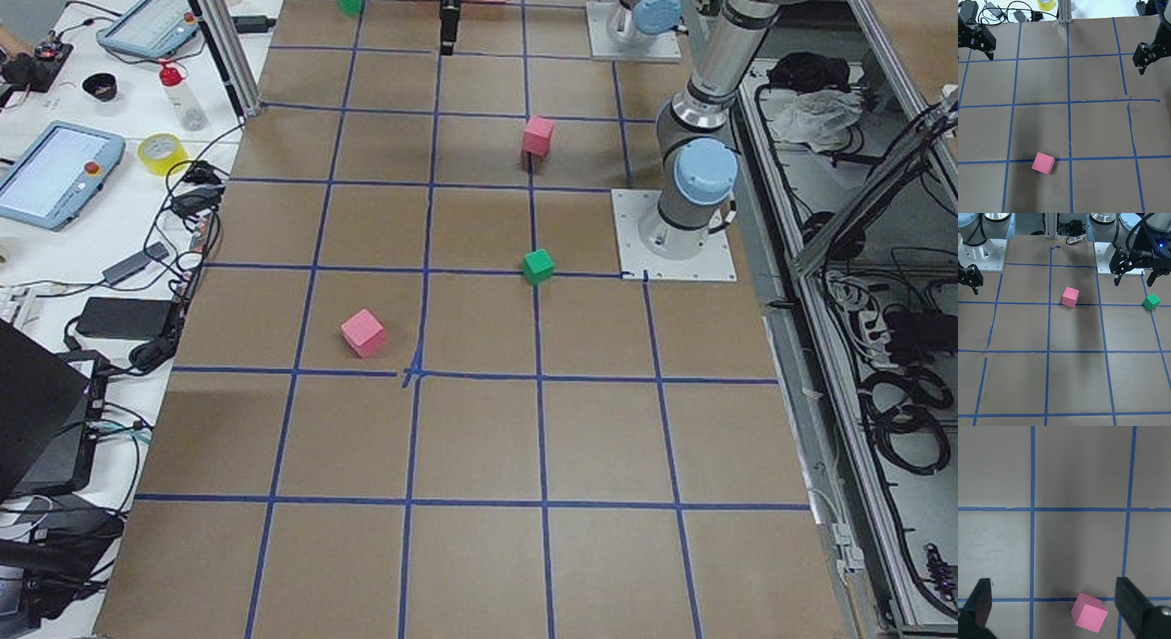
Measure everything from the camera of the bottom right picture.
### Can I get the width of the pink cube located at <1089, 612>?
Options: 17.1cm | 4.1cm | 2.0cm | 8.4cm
8.4cm

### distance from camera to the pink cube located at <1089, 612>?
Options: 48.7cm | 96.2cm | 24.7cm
48.7cm

